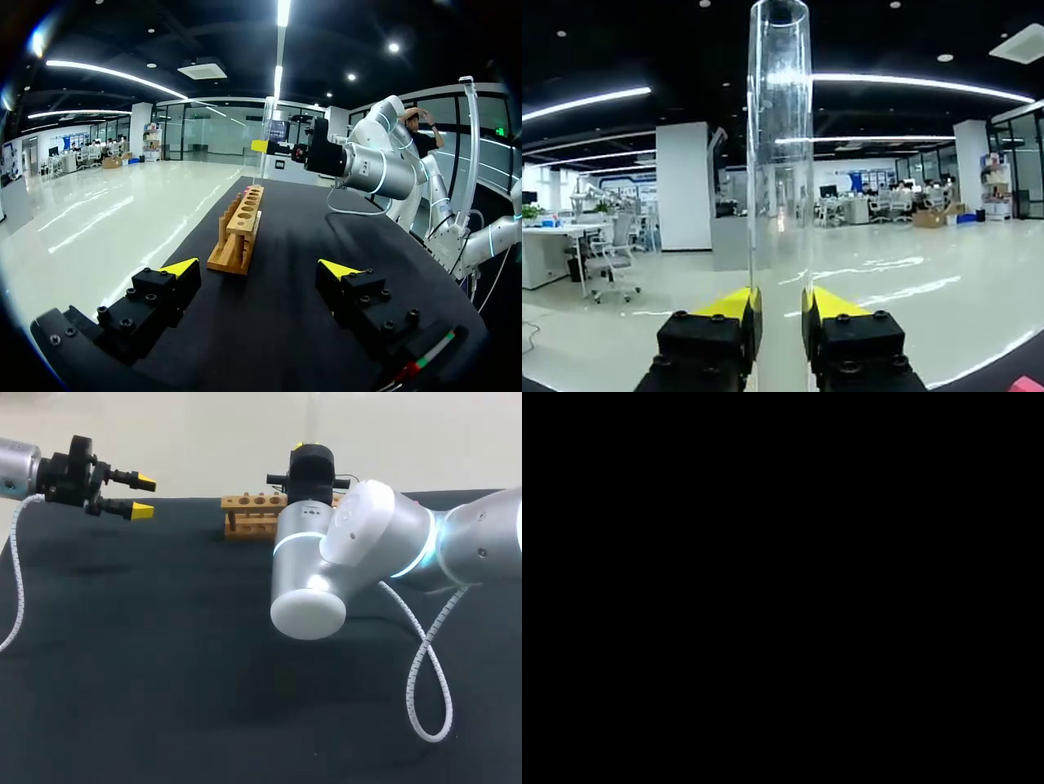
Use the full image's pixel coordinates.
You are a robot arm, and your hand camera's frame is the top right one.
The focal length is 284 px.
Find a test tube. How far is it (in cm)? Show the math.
Location: (778, 211)
Opposite edges: (750, 237), (810, 237)
Size in pixels = 810 - 750 = 60 px
True size: about 2.0 cm
Distance = focal length * true size / size in pixels = 284 * 2.0 / 60 = 9.5 cm
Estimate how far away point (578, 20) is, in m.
1.790
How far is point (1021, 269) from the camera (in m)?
2.397
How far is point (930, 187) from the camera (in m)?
5.825
